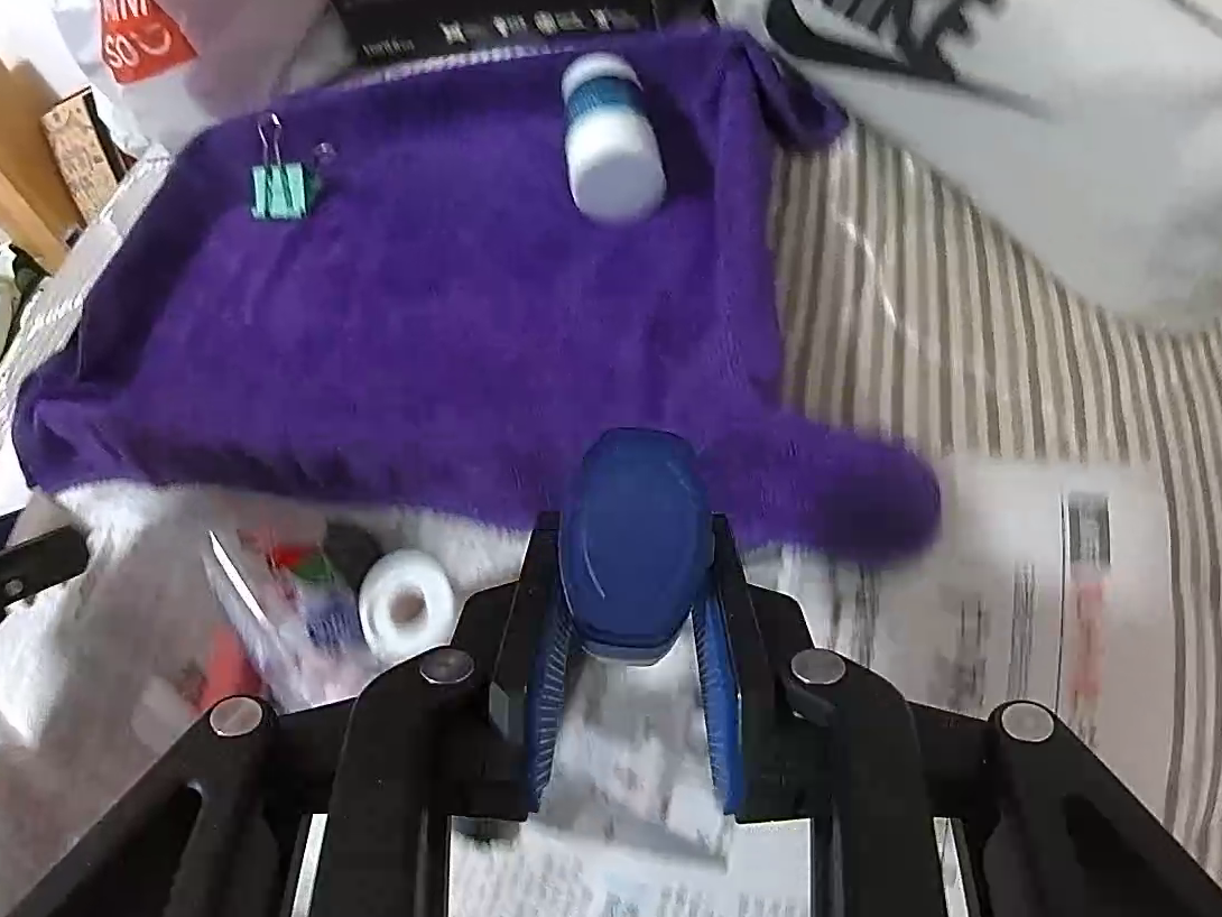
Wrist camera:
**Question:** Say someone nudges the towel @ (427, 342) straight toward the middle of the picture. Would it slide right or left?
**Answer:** Right

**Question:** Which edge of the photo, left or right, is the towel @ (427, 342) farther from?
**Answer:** Right

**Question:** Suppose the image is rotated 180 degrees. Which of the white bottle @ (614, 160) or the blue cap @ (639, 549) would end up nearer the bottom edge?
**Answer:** The white bottle

